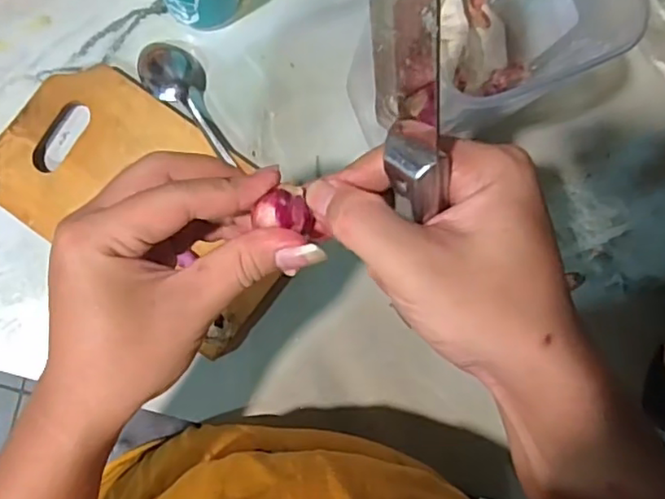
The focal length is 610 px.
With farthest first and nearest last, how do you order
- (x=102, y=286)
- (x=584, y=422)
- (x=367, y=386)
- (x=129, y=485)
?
(x=367, y=386), (x=129, y=485), (x=584, y=422), (x=102, y=286)

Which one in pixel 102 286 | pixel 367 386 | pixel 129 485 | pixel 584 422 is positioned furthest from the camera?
pixel 367 386

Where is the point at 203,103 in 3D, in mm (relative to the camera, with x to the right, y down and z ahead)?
(-101, -112, 461)

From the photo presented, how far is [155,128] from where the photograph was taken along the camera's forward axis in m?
0.442

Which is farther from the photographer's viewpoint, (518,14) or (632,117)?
(632,117)

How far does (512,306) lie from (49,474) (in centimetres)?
19.3

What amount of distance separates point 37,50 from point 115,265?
31.8cm

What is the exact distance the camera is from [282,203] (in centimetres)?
24.3

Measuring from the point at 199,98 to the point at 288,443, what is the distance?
263 millimetres

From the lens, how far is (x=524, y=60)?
40.4cm

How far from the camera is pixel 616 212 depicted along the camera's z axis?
0.494m

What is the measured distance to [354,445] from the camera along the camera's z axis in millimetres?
407

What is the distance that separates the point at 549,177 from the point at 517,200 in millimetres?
280

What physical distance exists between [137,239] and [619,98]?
410 millimetres

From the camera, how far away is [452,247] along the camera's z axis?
0.228 metres

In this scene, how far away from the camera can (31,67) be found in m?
0.448

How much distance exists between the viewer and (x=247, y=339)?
1.477 ft

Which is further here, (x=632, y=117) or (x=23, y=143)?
(x=632, y=117)

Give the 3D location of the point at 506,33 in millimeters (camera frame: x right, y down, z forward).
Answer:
(108, -138, 415)

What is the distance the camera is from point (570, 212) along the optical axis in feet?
1.614

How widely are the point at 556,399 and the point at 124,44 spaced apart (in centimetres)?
39.1

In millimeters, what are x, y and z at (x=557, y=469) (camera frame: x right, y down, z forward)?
(91, 91, 265)

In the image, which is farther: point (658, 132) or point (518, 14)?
point (658, 132)
